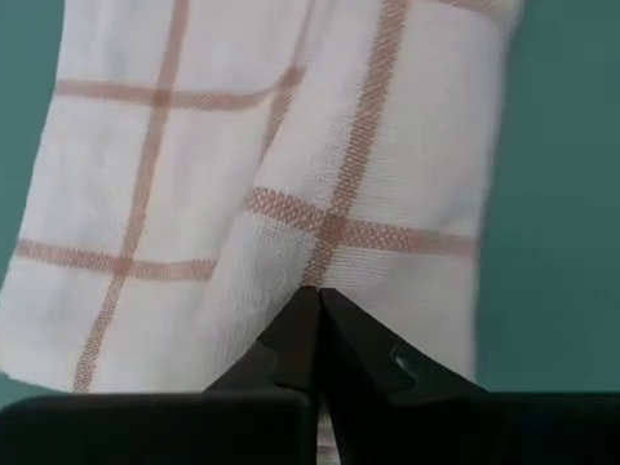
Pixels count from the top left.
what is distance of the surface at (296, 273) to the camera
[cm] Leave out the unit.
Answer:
11.2
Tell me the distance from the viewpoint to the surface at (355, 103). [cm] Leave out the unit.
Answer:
11.8
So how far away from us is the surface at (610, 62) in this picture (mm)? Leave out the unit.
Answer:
137
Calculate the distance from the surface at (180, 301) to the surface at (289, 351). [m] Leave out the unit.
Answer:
0.076
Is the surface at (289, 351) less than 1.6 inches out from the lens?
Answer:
no
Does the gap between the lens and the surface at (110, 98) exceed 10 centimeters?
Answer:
yes
